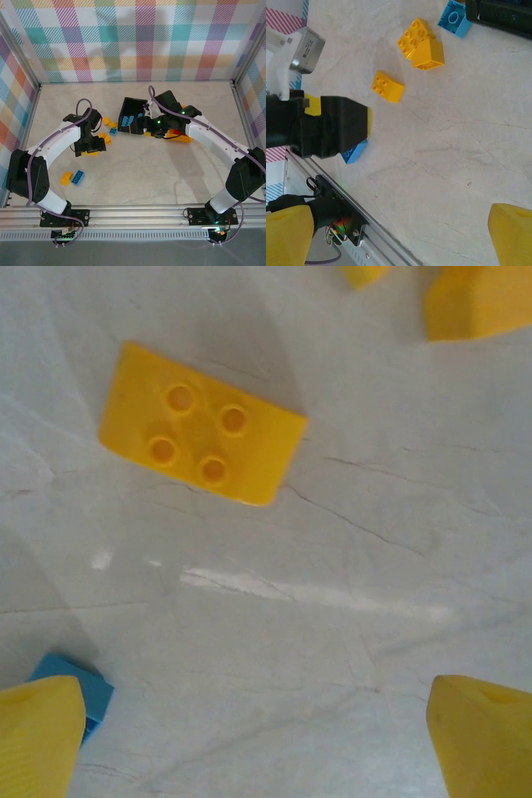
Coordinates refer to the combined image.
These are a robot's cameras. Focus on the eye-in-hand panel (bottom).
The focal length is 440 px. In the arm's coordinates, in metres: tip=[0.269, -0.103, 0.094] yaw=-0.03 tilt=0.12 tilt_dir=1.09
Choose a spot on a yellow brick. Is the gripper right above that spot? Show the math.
Yellow brick: at (200, 439)
Spot straight below the gripper: (243, 557)
Gap right in the image ≈ -0.012 m
Gap up in the image ≈ 0.047 m
Image right, in the arm's axes = (cos(yaw), sin(yaw)) = (cos(-0.03), sin(-0.03)) = (1.000, -0.030)
Image up, in the arm's axes = (-sin(yaw), cos(yaw)) = (0.030, 1.000)
Move = gap right · image right + gap up · image up = -0.012 · (1.000, -0.030) + 0.047 · (0.030, 1.000) = (-0.011, 0.047) m
Target = tip + move = (0.269, -0.103) + (-0.011, 0.047) = (0.258, -0.056) m
Length of the move = √((-0.011)² + 0.047²) = 0.048 m
Lined up (within 0.02 m)? 0.048 ≥ 0.02, so no
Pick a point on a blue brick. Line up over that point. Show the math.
Blue brick: at (94, 693)
Spot straight below the gripper: (243, 557)
Gap right in the image ≈ -0.060 m
Gap up in the image ≈ -0.054 m
Image right, in the arm's axes = (cos(yaw), sin(yaw)) = (cos(-0.03), sin(-0.03)) = (1.000, -0.030)
Image up, in the arm's axes = (-sin(yaw), cos(yaw)) = (0.030, 1.000)
Move = gap right · image right + gap up · image up = -0.060 · (1.000, -0.030) + (-0.054) · (0.030, 1.000) = (-0.062, -0.052) m
Target = tip + move = (0.269, -0.103) + (-0.062, -0.052) = (0.207, -0.155) m
Length of the move = √((-0.062)² + (-0.052)²) = 0.081 m
Lined up before the move (within 0.02 m)? 0.081 ≥ 0.02, so no
